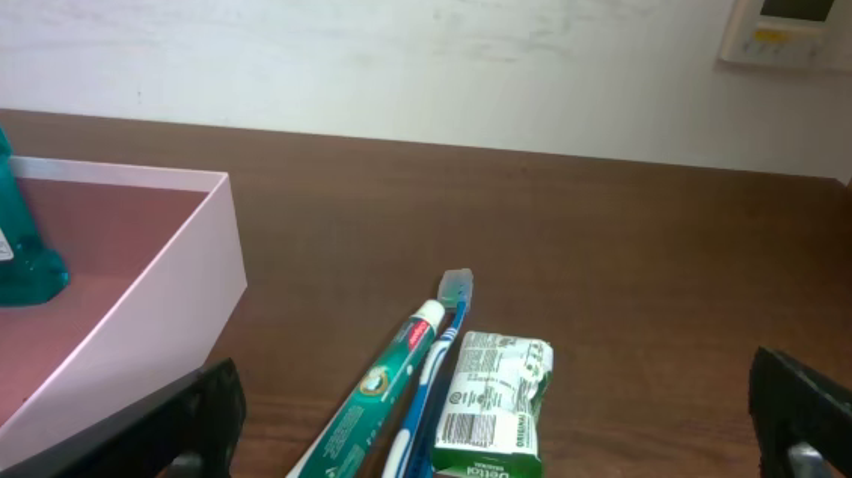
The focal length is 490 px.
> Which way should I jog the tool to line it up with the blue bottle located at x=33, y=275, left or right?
Left
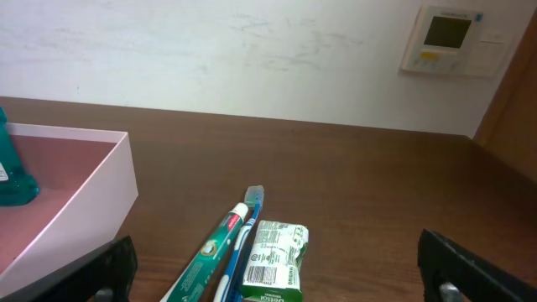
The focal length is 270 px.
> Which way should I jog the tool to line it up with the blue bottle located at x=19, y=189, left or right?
Left
